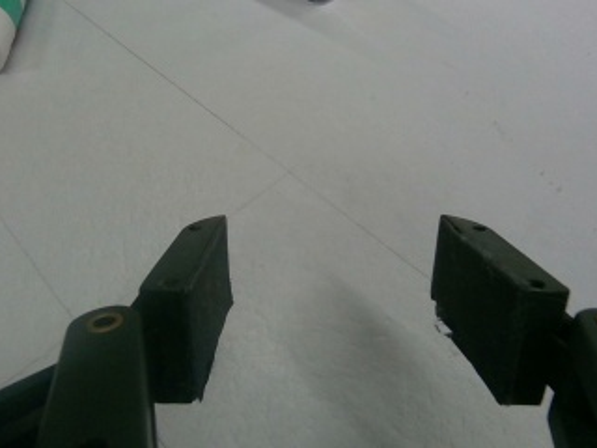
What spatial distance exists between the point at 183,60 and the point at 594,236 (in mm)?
197

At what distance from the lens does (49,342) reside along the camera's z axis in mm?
123

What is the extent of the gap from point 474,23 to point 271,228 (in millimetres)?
179

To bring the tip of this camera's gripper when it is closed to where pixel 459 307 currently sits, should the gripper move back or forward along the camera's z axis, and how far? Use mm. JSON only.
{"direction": "back", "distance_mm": 25}

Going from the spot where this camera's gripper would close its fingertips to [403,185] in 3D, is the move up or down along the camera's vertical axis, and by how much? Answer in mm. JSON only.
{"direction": "up", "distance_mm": 22}

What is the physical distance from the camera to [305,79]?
198 mm

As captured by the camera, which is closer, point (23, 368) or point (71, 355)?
point (71, 355)

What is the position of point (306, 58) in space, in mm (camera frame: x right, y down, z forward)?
(4, -85, 208)

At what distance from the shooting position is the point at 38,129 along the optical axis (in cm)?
17.5

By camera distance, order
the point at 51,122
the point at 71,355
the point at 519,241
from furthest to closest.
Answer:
1. the point at 51,122
2. the point at 519,241
3. the point at 71,355

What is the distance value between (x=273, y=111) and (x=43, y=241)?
0.106 meters

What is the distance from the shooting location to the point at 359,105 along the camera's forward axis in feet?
0.615

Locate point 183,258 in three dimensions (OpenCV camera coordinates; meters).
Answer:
(-0.022, 0.007, 0.078)

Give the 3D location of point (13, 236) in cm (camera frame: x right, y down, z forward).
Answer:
(-10.2, 0.4, 14.4)

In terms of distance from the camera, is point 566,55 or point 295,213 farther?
point 566,55

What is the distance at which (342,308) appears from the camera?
13.1 cm

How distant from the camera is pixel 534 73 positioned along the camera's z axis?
205mm

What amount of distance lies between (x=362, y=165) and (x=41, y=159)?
0.434ft

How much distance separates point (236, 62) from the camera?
0.205 metres

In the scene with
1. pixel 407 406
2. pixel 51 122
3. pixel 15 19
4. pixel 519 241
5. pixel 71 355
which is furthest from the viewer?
pixel 15 19

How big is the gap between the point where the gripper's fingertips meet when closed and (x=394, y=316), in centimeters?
3.7

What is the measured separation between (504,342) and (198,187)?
0.120m

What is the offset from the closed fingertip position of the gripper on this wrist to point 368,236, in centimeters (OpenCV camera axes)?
(1.7, -0.2, 3.5)

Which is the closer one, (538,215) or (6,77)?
(538,215)

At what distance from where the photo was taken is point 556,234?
0.492 feet

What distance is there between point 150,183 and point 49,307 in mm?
56

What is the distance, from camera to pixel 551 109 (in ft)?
0.621
